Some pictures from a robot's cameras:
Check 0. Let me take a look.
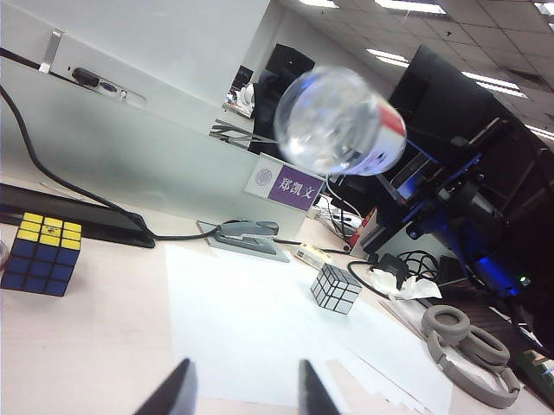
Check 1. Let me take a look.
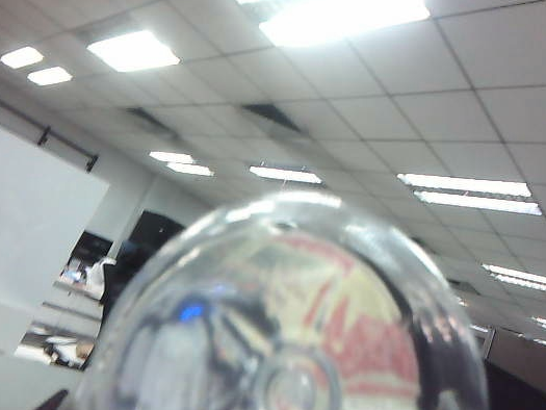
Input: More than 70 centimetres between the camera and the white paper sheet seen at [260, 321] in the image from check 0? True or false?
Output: False.
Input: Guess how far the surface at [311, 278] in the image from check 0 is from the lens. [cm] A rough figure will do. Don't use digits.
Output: Seventy-seven centimetres.
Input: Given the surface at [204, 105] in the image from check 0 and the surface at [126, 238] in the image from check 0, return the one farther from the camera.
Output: The surface at [204, 105] in the image from check 0.
